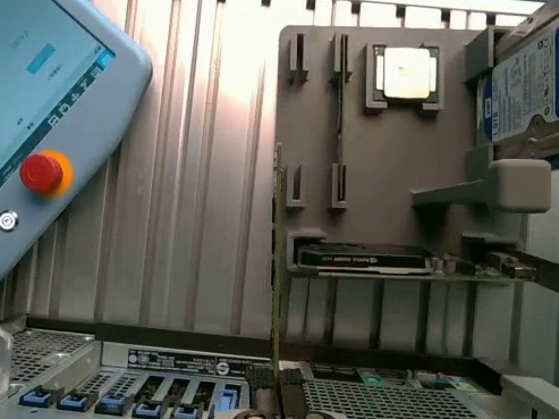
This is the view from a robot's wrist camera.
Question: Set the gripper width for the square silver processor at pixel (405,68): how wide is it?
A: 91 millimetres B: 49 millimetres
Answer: B

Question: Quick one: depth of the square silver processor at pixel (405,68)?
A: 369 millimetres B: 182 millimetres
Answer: A

